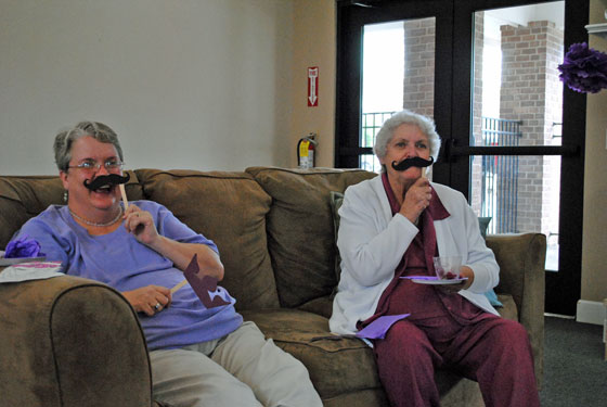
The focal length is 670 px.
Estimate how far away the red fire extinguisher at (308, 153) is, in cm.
522.3
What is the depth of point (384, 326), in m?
2.02
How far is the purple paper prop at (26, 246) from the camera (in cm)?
151.6
